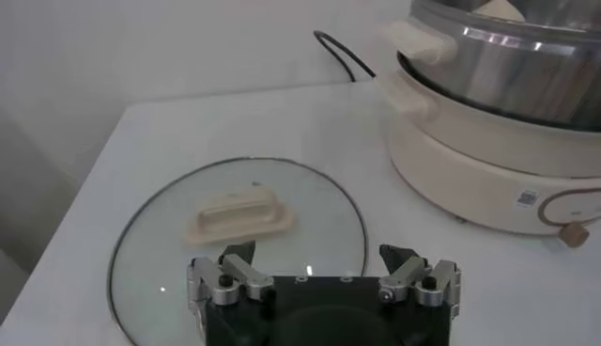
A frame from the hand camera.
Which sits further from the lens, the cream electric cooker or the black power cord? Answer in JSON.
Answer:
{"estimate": "black power cord"}
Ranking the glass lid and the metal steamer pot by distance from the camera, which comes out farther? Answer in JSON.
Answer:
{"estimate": "glass lid"}
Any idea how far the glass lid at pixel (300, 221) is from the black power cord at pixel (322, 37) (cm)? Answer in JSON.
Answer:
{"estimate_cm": 33.7}
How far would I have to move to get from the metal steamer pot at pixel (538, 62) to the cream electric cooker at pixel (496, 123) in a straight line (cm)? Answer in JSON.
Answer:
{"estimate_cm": 6.1}
